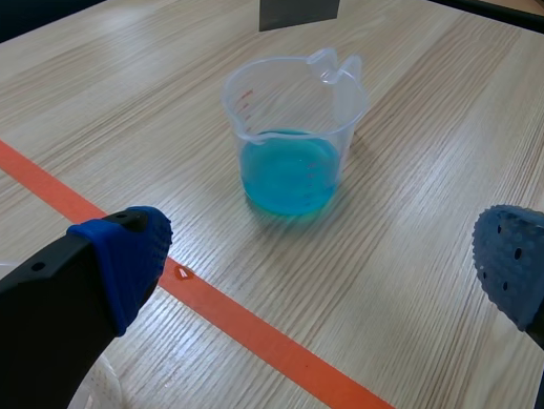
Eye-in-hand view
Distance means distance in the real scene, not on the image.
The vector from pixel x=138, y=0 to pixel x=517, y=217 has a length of 60 cm.
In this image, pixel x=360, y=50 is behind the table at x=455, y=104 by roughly 7 cm.
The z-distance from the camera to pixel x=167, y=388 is 23 cm.
